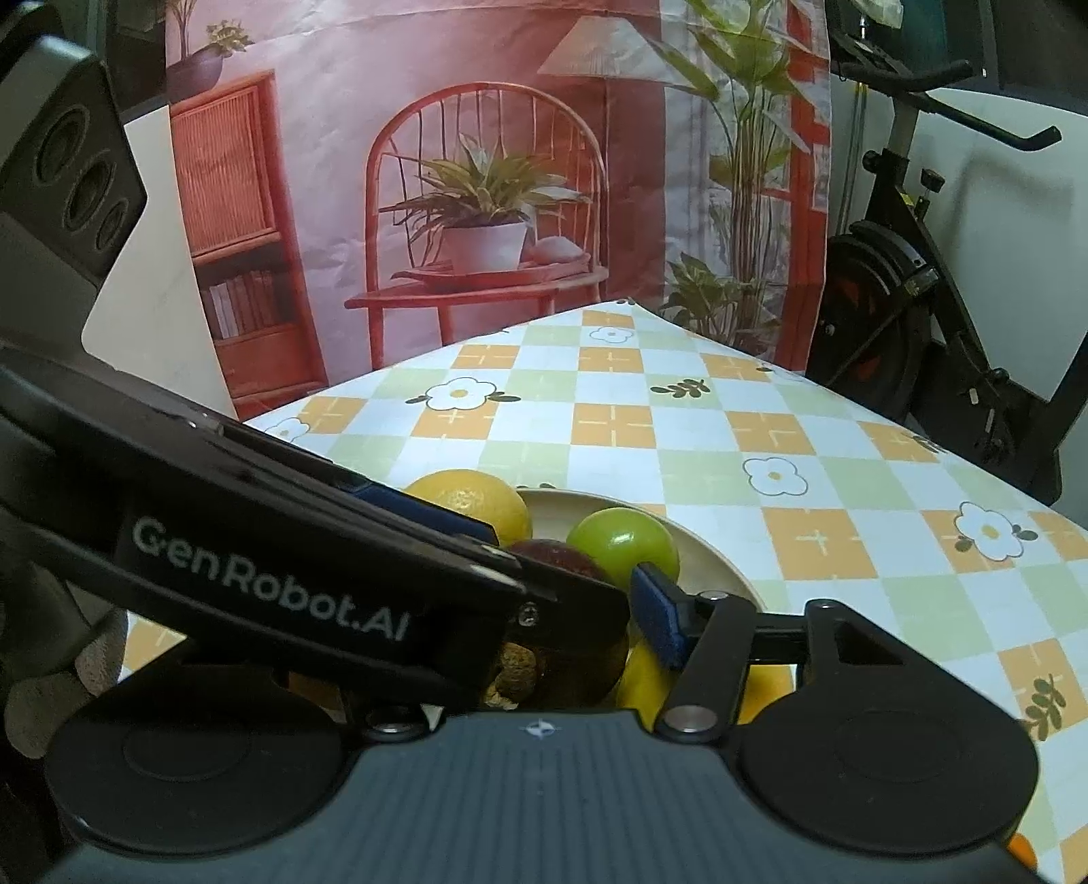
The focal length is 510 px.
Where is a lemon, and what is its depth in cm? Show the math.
Location: (470, 492)
Endpoints: (432, 474), (531, 529)
Size in pixels = sqrt((531 - 432)**2 + (529 - 474)**2) = 113 px
Physical size ~ 4.6 cm
Distance from the camera = focal length * physical size / size in pixels = 510 * 4.6 / 113 = 20.8 cm
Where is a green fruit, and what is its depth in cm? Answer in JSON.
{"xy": [621, 538], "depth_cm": 18.5}
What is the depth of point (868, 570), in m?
0.21
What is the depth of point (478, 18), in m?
0.59
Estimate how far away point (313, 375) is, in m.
0.87
